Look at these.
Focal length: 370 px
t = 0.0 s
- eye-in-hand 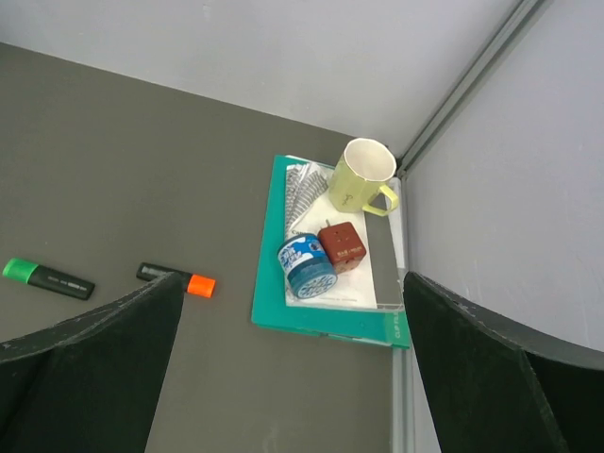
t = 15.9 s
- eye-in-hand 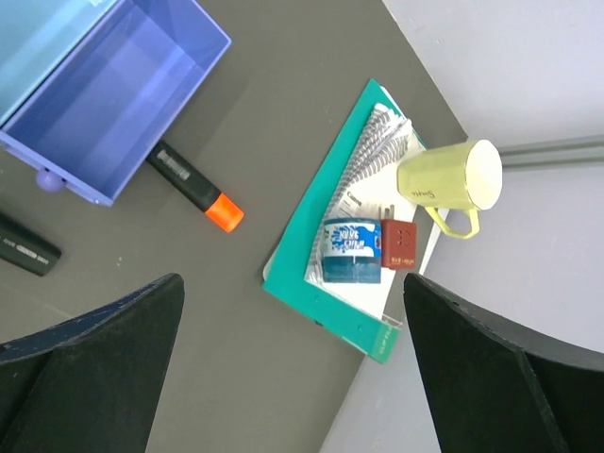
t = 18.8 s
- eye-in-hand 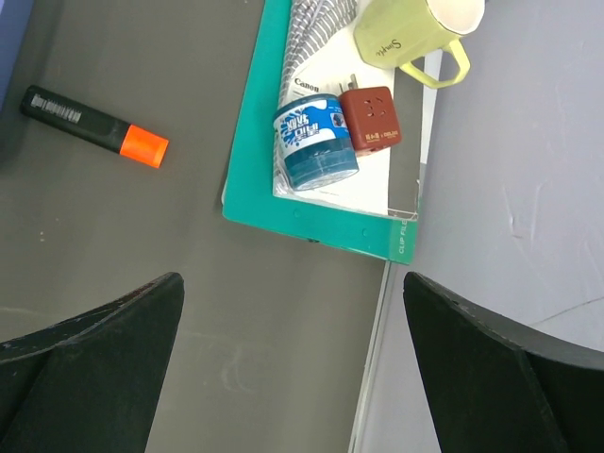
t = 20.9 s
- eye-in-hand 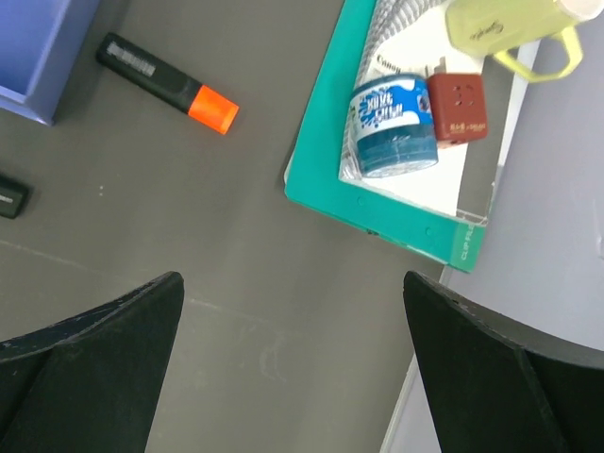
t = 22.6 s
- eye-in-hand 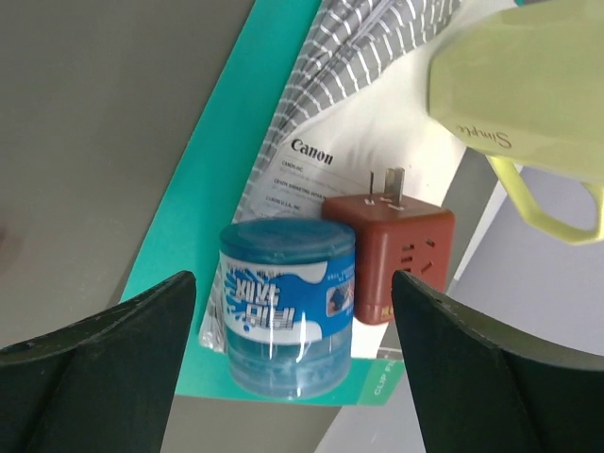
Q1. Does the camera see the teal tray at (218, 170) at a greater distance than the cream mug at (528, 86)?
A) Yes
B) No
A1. A

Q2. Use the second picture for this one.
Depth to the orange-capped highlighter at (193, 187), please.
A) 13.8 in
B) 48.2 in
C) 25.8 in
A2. A

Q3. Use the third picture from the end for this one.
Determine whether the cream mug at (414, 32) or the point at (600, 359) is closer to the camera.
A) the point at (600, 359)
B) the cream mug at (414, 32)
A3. A

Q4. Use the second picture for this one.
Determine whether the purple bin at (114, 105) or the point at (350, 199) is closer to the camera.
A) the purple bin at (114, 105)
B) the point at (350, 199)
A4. A

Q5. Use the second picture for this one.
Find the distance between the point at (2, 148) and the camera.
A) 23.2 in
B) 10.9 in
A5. B

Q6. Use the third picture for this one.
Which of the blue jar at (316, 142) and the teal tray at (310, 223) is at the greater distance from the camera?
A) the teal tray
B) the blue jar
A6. A

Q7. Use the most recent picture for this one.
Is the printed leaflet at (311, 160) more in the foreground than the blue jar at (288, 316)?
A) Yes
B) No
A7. B

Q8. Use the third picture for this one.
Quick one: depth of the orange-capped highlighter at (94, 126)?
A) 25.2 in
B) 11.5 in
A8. B

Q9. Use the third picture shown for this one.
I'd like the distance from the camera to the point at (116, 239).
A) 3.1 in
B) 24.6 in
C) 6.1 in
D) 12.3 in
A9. D

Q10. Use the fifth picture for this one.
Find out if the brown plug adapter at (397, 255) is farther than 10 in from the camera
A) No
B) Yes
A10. A

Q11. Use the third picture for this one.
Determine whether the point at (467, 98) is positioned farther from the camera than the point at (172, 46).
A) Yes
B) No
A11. A

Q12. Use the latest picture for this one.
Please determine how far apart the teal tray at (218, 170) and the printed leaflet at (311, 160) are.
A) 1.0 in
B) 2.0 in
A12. B

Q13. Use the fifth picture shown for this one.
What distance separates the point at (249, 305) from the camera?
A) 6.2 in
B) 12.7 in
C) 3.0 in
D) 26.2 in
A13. A

